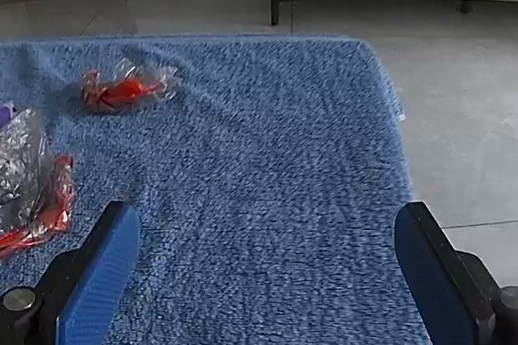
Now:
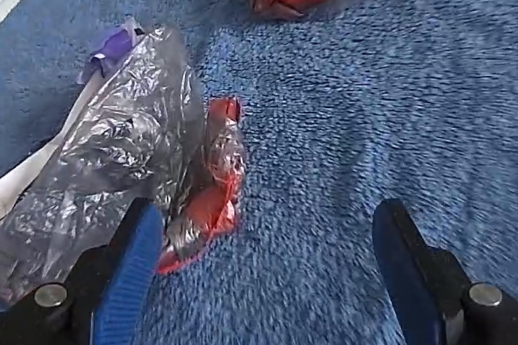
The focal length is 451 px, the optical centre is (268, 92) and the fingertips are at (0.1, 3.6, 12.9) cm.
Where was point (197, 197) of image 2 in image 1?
[46, 210]
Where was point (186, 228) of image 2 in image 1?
[39, 227]
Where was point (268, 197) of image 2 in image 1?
[87, 214]
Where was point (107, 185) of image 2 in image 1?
out of view
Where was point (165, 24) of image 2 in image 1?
[31, 107]
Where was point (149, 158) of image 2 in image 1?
[18, 186]
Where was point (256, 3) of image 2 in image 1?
[87, 100]
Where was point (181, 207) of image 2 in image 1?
[36, 215]
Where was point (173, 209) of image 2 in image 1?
[31, 216]
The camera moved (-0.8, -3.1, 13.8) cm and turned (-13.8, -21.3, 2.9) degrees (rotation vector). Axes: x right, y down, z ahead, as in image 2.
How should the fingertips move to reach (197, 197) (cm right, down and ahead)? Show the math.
Same point in image 1: (46, 210)
Lens distortion: too large to triangulate
Depth by eye ~ 17.9 cm
Right of the camera ~ -2.9 cm
Down from the camera ~ 4.3 cm
Offset = (right, down, depth) - fingertips = (-2.9, 4.3, 17.9) - (0.1, 3.6, 12.9) = (-3.0, 0.7, 5.0) cm
Between the fingers? no
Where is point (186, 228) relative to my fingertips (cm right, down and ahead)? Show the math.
Same point in image 1: (39, 227)
Lens distortion: too large to triangulate
Depth by eye ~ 17.2 cm
Right of the camera ~ -3.2 cm
Down from the camera ~ 5.4 cm
Offset = (right, down, depth) - fingertips = (-3.2, 5.4, 17.2) - (0.1, 3.6, 12.9) = (-3.3, 1.8, 4.3) cm
Between the fingers? no
